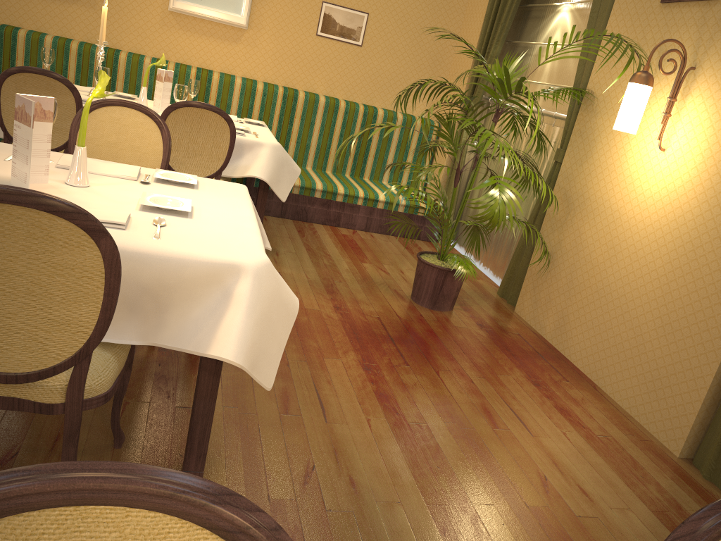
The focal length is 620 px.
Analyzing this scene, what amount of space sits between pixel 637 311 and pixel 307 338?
5.58ft

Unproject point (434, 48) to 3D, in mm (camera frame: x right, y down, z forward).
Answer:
(698, -2101, 5924)

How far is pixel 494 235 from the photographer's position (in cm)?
512

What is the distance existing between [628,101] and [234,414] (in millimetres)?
2332

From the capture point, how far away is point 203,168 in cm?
370

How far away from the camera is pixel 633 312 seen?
128 inches

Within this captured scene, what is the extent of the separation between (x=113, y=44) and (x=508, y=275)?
3.79 meters

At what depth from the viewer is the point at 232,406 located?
241 centimetres

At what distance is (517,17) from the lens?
5372mm

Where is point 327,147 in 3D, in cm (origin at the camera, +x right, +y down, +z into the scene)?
(-31, -115, 583)

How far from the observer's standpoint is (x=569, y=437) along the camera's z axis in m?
2.79

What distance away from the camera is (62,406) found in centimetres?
149

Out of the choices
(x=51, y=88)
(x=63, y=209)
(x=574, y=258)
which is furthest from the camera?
(x=574, y=258)

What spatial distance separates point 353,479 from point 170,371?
906mm

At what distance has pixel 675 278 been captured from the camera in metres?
3.00

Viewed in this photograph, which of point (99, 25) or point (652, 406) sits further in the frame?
point (99, 25)

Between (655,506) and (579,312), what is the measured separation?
1.41 metres

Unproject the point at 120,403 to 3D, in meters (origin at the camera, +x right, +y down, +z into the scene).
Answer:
(-0.76, 0.42, 1.97)

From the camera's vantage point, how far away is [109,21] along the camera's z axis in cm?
523

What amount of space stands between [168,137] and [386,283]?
1.89m

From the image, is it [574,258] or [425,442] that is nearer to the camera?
[425,442]

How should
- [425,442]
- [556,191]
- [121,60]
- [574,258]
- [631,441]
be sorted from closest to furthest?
[425,442], [631,441], [574,258], [556,191], [121,60]

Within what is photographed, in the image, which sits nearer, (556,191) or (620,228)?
(620,228)
